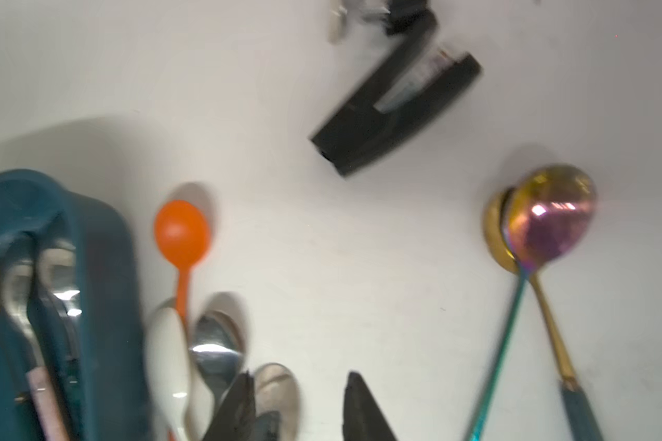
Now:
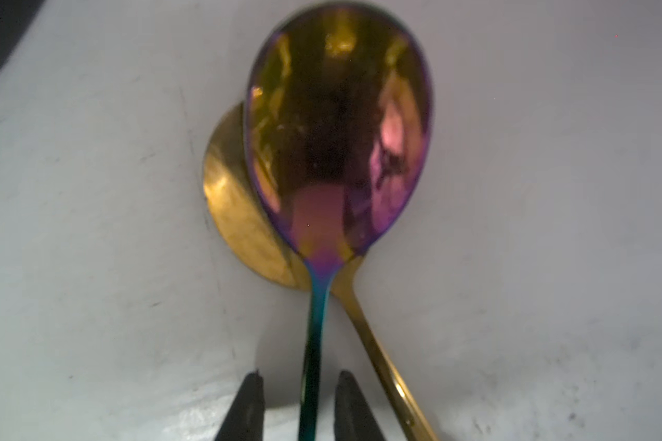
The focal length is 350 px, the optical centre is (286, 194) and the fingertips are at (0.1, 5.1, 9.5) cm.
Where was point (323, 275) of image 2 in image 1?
[526, 269]
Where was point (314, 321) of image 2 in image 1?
[518, 291]
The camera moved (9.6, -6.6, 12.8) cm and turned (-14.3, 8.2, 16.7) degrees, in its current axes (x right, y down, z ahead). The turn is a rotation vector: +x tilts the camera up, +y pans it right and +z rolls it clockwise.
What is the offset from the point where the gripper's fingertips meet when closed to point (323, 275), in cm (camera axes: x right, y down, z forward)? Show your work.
Match in image 1: (526, 269)
Lens distortion: small
Without the rotation = (526, 269) rotated by (14.3, -8.2, -16.7) degrees = (457, 120)
Shift in y = 120 - 275 = -155 px
Pixels from centre = 120 - 194 = -74 px
Depth = (focal length * move down - pixels from centre * move ahead) / shift = (350 * (-6.6) - (-74) * 12.8) / (-155) = (-2310 - (-947.2)) / (-155) = -1362.8 / (-155) = 8.8 cm
Right of the camera = (x - centre x) * depth / focal length = (323 - 286) * 8.8 / 350 = 0.9 cm
Down from the camera = (y - centre y) * depth / focal length = (275 - 194) * 8.8 / 350 = 2.0 cm
From the fingertips = (right, down, depth) - fingertips = (0.9, 2.0, 8.8) - (0.1, 5.1, 9.5) = (0.8, -3.1, -0.7) cm
Would closing now pinch that exact spot? no
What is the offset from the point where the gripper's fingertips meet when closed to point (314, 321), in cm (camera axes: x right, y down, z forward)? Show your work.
Match in image 1: (518, 291)
Lens distortion: small
Without the rotation = (518, 291) rotated by (14.3, -8.2, -16.7) degrees = (454, 142)
Shift in y = 142 - 321 = -179 px
Pixels from centre = 142 - 194 = -52 px
Depth = (focal length * move down - pixels from centre * move ahead) / shift = (350 * (-6.6) - (-52) * 12.8) / (-179) = (-2310 - (-665.6)) / (-179) = -1644.4 / (-179) = 9.2 cm
Right of the camera ~ 0.7 cm
Down from the camera ~ 3.1 cm
From the fingertips = (right, down, depth) - fingertips = (0.7, 3.1, 9.2) - (0.1, 5.1, 9.5) = (0.6, -2.0, -0.3) cm
Would closing now pinch that exact spot? no
